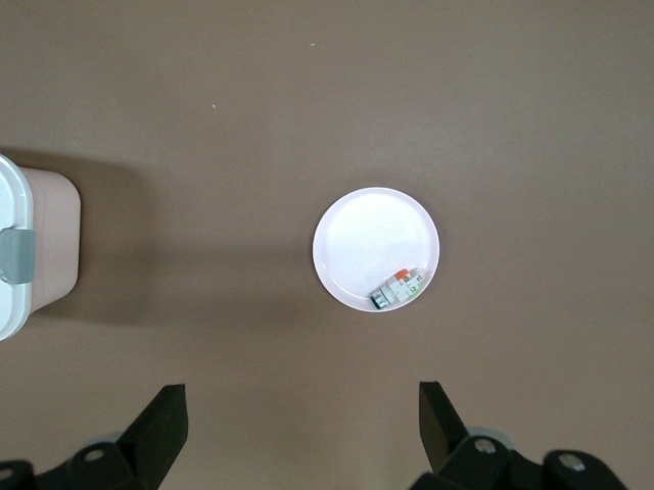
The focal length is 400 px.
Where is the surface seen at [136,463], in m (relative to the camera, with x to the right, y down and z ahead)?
(-0.055, 0.062, 0.112)

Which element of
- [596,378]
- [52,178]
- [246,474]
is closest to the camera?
[52,178]

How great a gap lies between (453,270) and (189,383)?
45.8 centimetres

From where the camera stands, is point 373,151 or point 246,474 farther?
point 246,474

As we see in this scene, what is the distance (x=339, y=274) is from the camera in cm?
60.4

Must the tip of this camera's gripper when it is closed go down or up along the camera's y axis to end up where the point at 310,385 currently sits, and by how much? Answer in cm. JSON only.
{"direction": "down", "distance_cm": 16.3}

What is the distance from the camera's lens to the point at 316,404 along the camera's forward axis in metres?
0.638

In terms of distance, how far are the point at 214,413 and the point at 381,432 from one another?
276 mm

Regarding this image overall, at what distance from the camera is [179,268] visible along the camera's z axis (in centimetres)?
61.7

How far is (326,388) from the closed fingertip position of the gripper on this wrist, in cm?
49.8

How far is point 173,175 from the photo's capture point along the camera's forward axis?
598mm

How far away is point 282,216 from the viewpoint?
23.62 inches

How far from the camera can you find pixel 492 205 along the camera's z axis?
58.5 centimetres

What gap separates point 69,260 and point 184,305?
0.179 m

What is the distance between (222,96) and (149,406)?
53.5cm

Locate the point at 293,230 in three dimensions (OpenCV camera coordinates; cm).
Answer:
(-5.4, -2.5, 60.2)

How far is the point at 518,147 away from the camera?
0.572 meters

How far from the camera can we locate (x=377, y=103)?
572 millimetres

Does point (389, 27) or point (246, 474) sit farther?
point (246, 474)

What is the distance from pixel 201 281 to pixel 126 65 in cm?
34.0

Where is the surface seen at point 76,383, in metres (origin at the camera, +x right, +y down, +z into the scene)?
(-0.421, 0.228, 0.651)

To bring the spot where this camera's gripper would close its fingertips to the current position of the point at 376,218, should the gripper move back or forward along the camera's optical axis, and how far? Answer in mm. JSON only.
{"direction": "forward", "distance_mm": 428}

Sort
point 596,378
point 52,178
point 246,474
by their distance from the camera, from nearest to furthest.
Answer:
point 52,178 → point 596,378 → point 246,474

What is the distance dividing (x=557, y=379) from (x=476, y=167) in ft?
1.168

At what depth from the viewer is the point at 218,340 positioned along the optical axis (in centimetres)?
63.0

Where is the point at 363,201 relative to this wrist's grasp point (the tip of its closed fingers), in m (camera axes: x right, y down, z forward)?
(0.061, -0.127, 0.424)

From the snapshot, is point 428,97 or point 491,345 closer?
point 428,97
